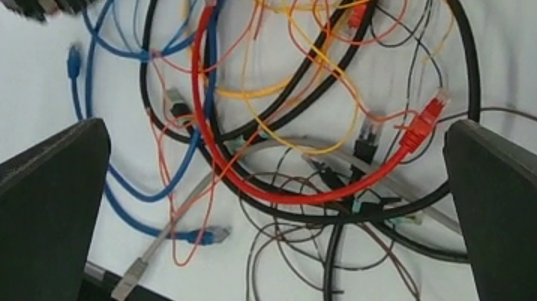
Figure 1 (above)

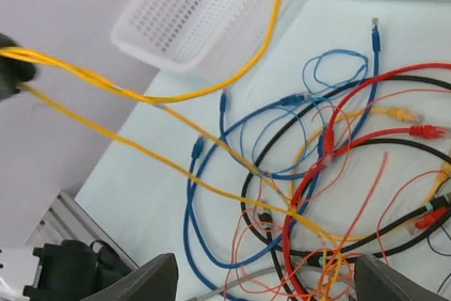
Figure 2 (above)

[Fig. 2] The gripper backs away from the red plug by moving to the left.
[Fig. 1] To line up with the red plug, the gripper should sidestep right.
